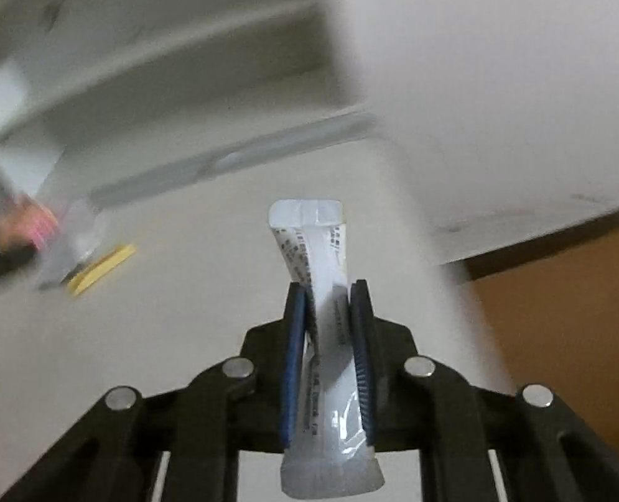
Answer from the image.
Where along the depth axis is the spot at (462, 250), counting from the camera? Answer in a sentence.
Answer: The spot at (462, 250) lies at roughly 0.899 m from the camera.
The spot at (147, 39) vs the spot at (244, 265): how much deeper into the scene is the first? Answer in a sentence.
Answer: Taking the spot at (244, 265) as the reference, the spot at (147, 39) is farther away by 0.135 m.
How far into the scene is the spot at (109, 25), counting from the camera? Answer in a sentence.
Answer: The spot at (109, 25) has a depth from the camera of 0.416 m.
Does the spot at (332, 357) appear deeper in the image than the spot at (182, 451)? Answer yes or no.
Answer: yes
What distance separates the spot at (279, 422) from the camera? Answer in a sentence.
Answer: The picture puts the spot at (279, 422) at a depth of 0.074 m.
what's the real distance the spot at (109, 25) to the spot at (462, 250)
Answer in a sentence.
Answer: The direct distance between the spot at (109, 25) and the spot at (462, 250) works out to 0.882 m.
